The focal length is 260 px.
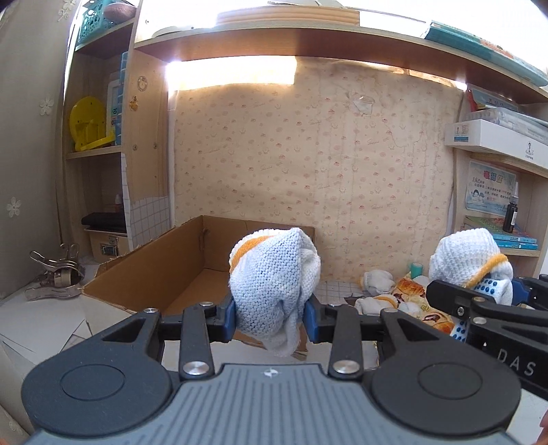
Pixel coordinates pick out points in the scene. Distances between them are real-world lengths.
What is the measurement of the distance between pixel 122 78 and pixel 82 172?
247 mm

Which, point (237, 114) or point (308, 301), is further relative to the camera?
point (237, 114)

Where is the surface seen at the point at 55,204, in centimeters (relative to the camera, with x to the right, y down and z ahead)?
(-45.4, -5.9, 39.5)

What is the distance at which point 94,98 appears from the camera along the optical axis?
1.328 ft

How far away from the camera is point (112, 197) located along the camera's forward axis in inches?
20.76

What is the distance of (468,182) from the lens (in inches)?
14.54

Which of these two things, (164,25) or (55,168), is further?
(55,168)

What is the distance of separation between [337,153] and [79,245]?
0.58m

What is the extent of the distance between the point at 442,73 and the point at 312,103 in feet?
0.85

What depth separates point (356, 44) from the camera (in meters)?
0.29

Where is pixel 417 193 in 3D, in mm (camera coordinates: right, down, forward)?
(274, -71, 416)

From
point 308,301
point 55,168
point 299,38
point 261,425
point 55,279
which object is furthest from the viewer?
point 55,168

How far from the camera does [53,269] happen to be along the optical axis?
13.52 inches

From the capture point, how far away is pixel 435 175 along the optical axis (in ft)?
1.30

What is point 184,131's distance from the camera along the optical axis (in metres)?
0.47

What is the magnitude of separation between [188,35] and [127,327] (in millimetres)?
401

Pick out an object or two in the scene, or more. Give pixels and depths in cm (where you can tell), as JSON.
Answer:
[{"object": "orange band", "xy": [246, 250]}, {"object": "open cardboard box", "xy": [164, 274], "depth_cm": 36.5}, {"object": "small teal cup", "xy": [415, 270], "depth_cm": 44.1}]

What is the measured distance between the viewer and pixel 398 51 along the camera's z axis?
0.28 metres
